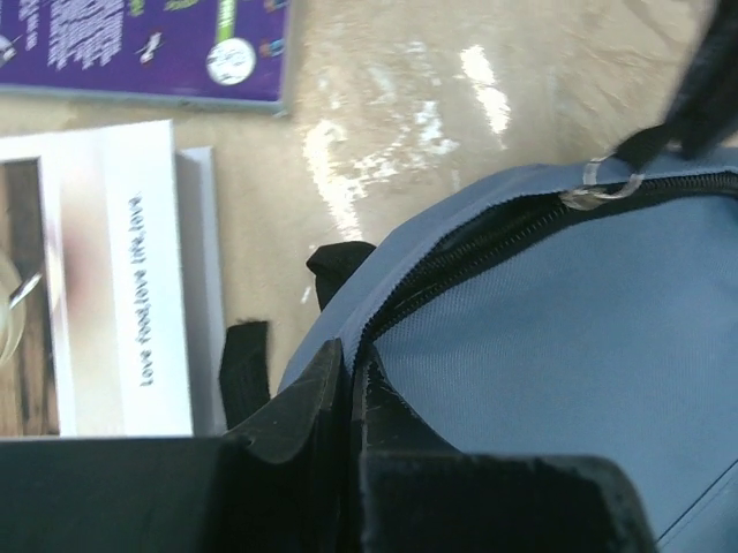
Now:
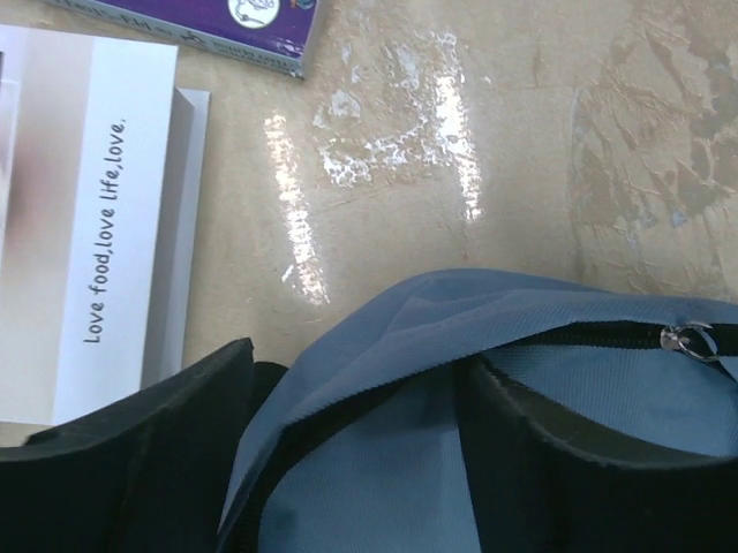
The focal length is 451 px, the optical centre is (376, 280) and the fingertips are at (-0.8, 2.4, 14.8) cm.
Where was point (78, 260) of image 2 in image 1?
[123, 319]
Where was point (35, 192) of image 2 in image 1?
[81, 270]
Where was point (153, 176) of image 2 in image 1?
[170, 234]
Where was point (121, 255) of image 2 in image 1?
[157, 305]
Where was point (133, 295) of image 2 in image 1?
[173, 338]
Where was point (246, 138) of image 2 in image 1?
[249, 181]
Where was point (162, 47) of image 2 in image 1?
[158, 124]
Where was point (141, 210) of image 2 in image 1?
[166, 264]
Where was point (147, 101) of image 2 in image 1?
[153, 173]
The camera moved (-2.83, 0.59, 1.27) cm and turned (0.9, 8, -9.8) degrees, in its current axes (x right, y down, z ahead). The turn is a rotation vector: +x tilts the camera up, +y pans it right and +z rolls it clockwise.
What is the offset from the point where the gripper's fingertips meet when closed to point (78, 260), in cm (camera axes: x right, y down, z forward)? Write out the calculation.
In image 1: (123, 319)
Lens distortion: small
Without the rotation = (123, 319) rotated by (-0.9, -8, 9.8) degrees = (29, 277)
Shift in x = 29 - 78 = -49 px
Pixels from centre = 29 - 376 = -347 px
Depth = (focal length * move right - pixels from centre * move ahead) / shift = (451 * (-2.83) - (-347) * 1.27) / (-49) = (-1276.33 - (-440.69)) / (-49) = -835.64 / (-49) = 17.1 cm
Right of the camera = (x - centre x) * depth / focal length = (78 - 376) * 17.1 / 451 = -11.3 cm
Down from the camera = (y - centre y) * depth / focal length = (260 - 280) * 17.1 / 451 = -0.8 cm
Offset = (right, down, depth) - fingertips = (-11.3, -0.8, 17.1) - (-0.8, 2.4, 14.8) = (-10.5, -3.2, 2.3) cm
Between the fingers? no
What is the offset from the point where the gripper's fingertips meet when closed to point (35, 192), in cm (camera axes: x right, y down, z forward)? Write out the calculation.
In image 1: (81, 270)
Lens distortion: small
Without the rotation = (81, 270) rotated by (-0.9, -8, 9.8) degrees = (-12, 215)
Shift in x = -12 - 35 = -47 px
Pixels from centre = -12 - 376 = -388 px
Depth = (focal length * move right - pixels from centre * move ahead) / shift = (451 * (-2.83) - (-388) * 1.27) / (-47) = (-1276.33 - (-492.76)) / (-47) = -783.57 / (-47) = 16.7 cm
Right of the camera ≈ -12.8 cm
Down from the camera ≈ -3.3 cm
Offset = (right, down, depth) - fingertips = (-12.8, -3.3, 16.7) - (-0.8, 2.4, 14.8) = (-12.0, -5.7, 1.9) cm
Between the fingers? no
